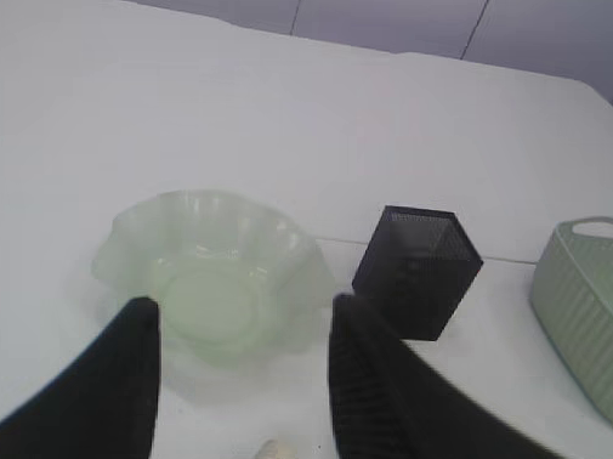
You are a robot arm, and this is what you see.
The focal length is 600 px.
fingers to the bottle cap seen at (279, 453) forward along the gripper's pointing direction: 226 millimeters
the bottle cap seen at (279, 453) vertical offset from gripper line, gripper frame: down: 259 millimeters
left/right shift for the bottle cap seen at (279, 453): right: 28 millimeters
